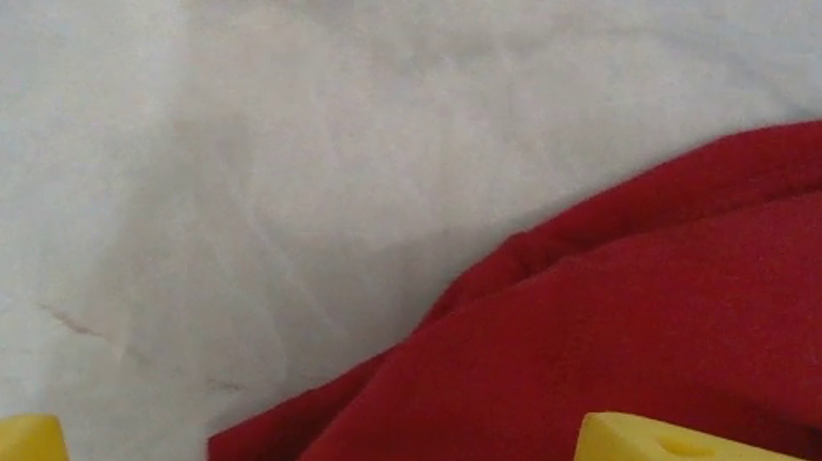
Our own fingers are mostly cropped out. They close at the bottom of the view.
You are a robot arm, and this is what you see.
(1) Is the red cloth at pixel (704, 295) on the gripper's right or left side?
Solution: Easy: right.
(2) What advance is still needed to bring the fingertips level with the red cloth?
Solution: Around 5.6 centimeters forward.
